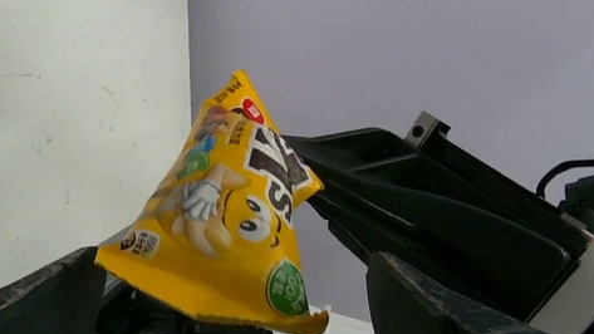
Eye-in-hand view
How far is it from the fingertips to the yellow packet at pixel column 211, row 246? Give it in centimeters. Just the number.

2.2

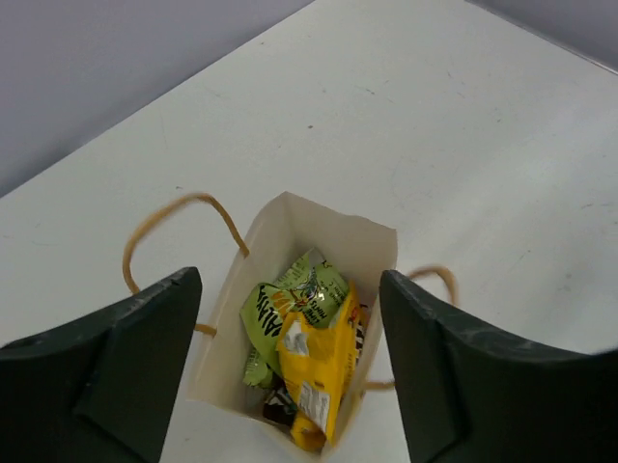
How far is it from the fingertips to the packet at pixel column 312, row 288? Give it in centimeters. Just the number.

15.0

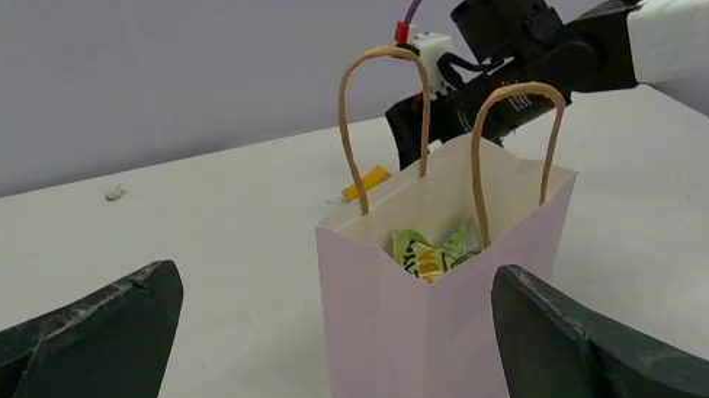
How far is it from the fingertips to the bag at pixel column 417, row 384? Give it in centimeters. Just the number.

19.7

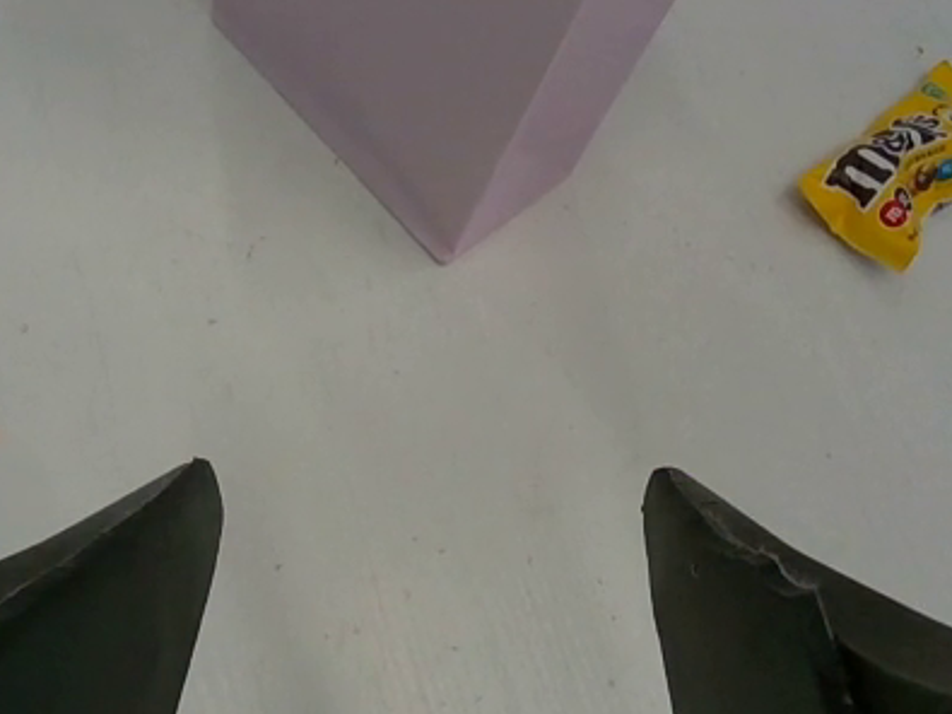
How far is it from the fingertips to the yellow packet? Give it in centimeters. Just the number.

39.9

